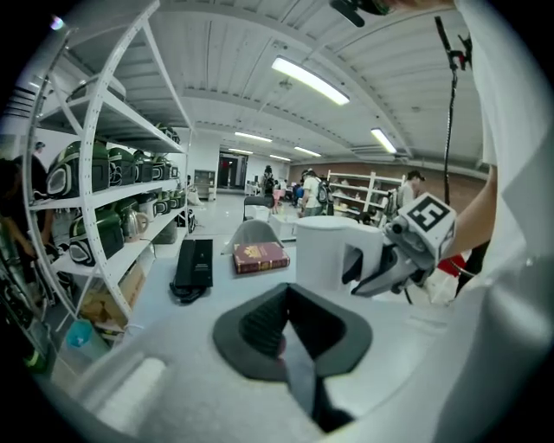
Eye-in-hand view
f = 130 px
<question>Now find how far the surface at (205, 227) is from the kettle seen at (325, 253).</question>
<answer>9.6 feet</answer>
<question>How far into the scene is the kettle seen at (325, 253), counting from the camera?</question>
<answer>0.6 feet</answer>
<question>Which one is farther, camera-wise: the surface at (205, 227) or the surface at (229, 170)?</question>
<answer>The surface at (229, 170)</answer>
